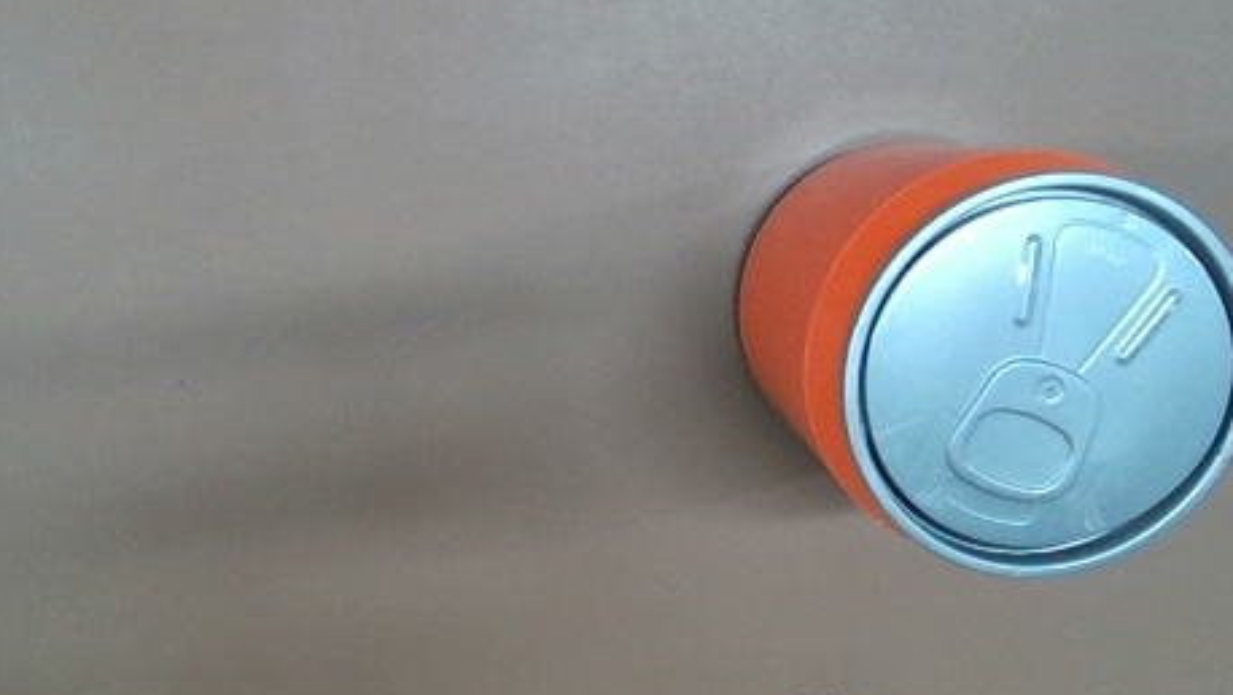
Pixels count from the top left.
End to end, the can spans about 0.25 m.
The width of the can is 0.16 m.
